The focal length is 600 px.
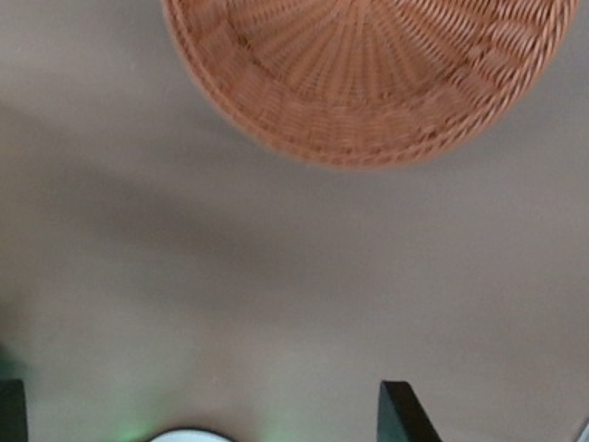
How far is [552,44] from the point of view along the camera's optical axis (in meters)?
0.426

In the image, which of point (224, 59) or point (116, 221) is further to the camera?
point (116, 221)

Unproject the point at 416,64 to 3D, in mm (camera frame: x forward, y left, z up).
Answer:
(483, -97, 126)

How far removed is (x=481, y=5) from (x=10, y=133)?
425 millimetres

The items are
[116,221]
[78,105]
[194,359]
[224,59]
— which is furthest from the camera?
[194,359]

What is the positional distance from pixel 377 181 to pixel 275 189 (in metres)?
0.093

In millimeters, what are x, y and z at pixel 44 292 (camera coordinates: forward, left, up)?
(629, 270, -77)

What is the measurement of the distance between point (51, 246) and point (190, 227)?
15.1 centimetres

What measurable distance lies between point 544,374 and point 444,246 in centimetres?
18.9

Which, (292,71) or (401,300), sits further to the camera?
(401,300)

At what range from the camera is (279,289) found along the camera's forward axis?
608 millimetres

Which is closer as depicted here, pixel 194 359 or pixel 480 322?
pixel 480 322

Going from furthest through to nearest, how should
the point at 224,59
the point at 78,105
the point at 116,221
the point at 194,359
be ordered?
the point at 194,359 → the point at 116,221 → the point at 78,105 → the point at 224,59

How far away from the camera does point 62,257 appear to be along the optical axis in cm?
60.6

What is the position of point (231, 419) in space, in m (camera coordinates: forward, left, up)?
(0.699, 0.075, -0.230)

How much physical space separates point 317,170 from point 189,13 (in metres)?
0.179

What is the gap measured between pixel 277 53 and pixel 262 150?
0.091 m

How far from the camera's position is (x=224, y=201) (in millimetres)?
563

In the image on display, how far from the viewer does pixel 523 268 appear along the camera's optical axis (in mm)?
579

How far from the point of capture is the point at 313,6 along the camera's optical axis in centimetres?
46.6

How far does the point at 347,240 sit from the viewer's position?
1.890ft

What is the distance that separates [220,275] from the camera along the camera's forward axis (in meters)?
0.604

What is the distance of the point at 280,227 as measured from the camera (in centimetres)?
57.4
